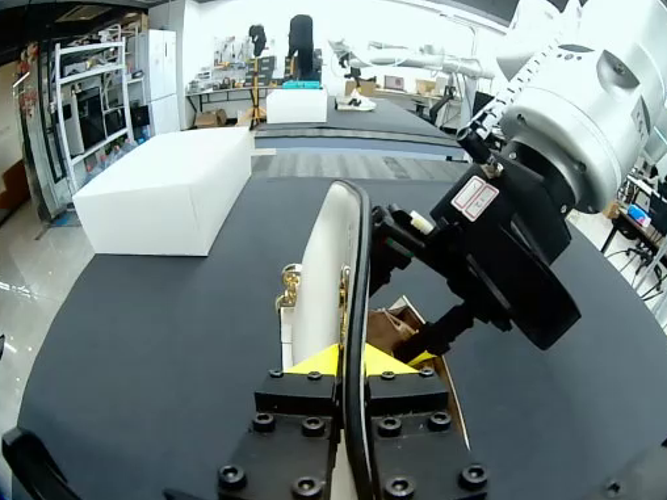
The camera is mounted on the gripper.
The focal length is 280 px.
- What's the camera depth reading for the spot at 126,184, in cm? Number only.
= 39.3
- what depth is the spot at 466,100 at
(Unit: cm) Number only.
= 170.5
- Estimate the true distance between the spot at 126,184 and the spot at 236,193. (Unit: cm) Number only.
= 29.2
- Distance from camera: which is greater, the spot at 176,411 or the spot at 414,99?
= spot at 414,99
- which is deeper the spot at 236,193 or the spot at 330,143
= spot at 330,143
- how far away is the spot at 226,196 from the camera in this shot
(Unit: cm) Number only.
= 56.8
